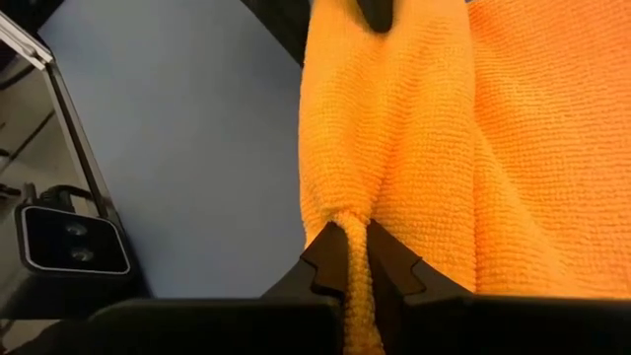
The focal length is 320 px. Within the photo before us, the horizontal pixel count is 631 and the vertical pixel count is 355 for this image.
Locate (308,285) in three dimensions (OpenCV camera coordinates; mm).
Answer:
(-2, 21, 63)

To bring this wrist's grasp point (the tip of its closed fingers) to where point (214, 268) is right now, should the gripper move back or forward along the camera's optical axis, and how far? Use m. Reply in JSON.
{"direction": "forward", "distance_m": 0.047}

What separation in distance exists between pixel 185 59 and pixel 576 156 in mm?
249

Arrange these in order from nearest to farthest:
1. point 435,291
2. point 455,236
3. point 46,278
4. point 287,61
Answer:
1. point 435,291
2. point 455,236
3. point 46,278
4. point 287,61

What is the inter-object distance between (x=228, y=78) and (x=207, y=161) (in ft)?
0.199

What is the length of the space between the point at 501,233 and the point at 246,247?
106mm

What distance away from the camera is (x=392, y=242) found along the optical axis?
84 mm

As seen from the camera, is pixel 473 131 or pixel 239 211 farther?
pixel 239 211

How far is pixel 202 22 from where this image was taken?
0.257 metres

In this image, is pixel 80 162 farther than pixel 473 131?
Yes

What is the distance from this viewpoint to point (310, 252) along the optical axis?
78 mm

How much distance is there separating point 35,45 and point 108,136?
0.709 feet

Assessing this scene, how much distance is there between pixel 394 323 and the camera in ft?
0.203

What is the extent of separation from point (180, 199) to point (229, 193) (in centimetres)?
3.6

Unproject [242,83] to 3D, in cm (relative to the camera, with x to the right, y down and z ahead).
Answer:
(-4.8, -6.0, 20.2)

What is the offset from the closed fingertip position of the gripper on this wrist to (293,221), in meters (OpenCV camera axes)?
(-0.022, 0.001, 0.037)

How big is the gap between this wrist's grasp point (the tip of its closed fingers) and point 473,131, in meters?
0.056

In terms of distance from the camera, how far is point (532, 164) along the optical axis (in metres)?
0.115

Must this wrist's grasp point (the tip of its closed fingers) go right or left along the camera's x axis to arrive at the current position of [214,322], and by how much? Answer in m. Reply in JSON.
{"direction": "left", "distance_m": 0.022}

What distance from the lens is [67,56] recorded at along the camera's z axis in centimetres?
36.5

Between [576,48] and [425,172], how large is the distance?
0.283ft

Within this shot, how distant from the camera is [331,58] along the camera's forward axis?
4.63 inches

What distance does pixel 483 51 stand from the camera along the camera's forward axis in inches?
5.52

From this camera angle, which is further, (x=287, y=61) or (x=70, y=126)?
(x=70, y=126)

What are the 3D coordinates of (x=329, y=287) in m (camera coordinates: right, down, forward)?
(0.002, 0.021, 0.062)

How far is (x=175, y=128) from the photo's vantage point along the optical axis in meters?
0.216

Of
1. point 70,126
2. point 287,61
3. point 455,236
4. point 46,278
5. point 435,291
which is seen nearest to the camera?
point 435,291
